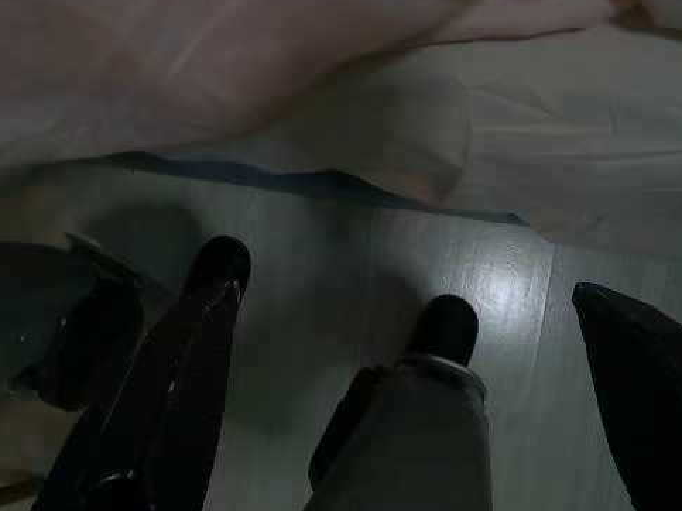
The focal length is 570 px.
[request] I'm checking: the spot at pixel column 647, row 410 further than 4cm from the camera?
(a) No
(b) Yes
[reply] (b)
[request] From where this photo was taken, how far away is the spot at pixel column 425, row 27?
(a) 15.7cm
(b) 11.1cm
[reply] (a)
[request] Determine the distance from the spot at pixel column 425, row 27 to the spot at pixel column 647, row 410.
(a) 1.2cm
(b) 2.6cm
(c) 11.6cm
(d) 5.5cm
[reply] (c)
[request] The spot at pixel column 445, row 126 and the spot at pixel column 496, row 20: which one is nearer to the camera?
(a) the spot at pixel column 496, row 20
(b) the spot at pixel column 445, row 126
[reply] (a)
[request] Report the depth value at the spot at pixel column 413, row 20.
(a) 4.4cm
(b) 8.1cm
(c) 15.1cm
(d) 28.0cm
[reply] (c)
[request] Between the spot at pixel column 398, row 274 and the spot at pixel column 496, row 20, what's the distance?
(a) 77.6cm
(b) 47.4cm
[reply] (b)
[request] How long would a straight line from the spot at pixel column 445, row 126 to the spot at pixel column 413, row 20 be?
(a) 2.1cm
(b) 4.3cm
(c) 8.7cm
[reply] (c)
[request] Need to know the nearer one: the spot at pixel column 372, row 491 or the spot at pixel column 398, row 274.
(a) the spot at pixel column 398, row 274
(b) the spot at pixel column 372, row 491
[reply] (b)
